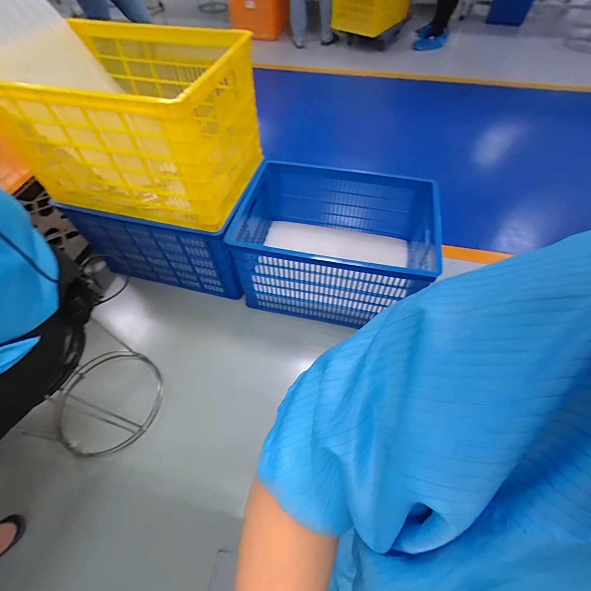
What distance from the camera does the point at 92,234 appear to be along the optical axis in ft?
4.019

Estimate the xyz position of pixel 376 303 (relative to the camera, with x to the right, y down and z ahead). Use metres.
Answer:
(0.287, 0.029, 1.086)

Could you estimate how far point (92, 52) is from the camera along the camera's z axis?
1.062 metres

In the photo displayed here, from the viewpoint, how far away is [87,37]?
1026mm

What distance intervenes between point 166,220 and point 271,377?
0.679 m

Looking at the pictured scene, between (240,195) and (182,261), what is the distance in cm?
35.5

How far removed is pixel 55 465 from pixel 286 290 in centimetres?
93.7

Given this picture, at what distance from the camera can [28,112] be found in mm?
821

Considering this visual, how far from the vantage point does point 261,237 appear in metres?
1.352

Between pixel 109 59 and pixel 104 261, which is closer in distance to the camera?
pixel 109 59

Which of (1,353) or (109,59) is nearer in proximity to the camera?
(1,353)

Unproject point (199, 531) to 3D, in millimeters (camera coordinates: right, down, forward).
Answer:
(-296, 730, 945)

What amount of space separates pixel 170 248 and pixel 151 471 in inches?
30.31

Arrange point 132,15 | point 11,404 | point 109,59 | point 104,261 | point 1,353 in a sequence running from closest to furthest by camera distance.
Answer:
point 1,353 < point 11,404 < point 109,59 < point 104,261 < point 132,15

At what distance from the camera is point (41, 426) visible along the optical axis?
996 millimetres

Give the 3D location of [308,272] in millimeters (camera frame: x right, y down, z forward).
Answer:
(44, -75, 1017)

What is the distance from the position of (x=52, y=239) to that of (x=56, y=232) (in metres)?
0.049

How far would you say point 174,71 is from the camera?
3.493 ft

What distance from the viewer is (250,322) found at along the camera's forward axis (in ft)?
4.049

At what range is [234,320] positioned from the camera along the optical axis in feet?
4.059

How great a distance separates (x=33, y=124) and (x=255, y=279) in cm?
76.9

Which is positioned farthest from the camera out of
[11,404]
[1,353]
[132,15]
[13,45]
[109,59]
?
[132,15]

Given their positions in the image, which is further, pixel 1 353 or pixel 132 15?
pixel 132 15
